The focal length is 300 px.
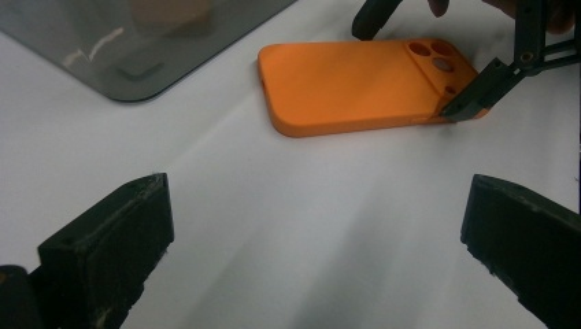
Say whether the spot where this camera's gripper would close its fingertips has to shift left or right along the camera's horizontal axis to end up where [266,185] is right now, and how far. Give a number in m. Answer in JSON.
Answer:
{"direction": "left", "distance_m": 0.022}

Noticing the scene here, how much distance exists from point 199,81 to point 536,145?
227 millimetres

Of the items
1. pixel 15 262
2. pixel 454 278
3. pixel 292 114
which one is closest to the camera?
pixel 15 262

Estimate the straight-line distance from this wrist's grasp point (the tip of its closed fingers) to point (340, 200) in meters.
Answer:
0.046

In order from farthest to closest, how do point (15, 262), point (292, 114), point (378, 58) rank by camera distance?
point (378, 58) > point (292, 114) > point (15, 262)

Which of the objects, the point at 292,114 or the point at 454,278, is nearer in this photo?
the point at 454,278

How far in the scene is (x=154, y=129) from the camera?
167mm

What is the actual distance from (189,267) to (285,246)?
0.043m

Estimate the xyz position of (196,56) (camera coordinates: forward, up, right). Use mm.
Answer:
(204, 74, -65)

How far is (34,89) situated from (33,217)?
86 mm

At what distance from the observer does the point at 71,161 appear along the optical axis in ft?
0.490

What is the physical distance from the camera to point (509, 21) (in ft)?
0.953

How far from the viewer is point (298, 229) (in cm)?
14.3

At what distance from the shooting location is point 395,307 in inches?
5.05

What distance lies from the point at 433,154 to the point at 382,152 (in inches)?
1.29

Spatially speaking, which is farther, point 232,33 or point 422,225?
point 232,33

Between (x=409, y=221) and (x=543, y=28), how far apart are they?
118mm

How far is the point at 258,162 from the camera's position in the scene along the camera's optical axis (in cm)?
16.3

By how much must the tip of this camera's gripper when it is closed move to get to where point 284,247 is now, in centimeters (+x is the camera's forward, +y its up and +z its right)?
(2.4, -3.1, -1.2)

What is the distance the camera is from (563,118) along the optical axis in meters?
0.215

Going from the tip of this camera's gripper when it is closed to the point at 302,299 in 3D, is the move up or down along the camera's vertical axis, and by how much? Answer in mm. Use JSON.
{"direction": "down", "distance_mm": 50}

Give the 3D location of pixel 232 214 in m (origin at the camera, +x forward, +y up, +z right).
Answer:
(0.144, -0.024, -0.028)

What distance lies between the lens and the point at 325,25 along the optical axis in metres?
0.250

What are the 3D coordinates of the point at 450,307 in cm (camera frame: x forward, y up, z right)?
(13.1, -6.3, 7.1)

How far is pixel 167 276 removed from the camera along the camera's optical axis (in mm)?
124

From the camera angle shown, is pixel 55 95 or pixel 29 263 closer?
pixel 29 263

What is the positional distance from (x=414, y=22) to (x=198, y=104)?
0.694 feet
